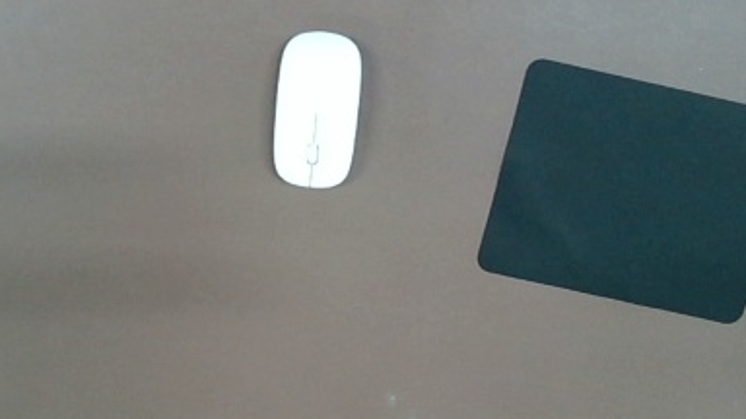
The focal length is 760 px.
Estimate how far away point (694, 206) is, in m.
0.551
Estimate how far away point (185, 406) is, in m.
0.597
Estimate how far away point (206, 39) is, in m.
0.549
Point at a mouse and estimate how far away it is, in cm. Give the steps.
Position in the image: (319, 70)
Edges: (311, 187), (322, 31)
Size in the image = sqrt((322 - 311)**2 + (187 - 31)**2) = 156 px
Actual size ~ 11.3 cm
Distance = focal length * actual size / size in the image = 760 * 11.3 / 156 = 55.1 cm
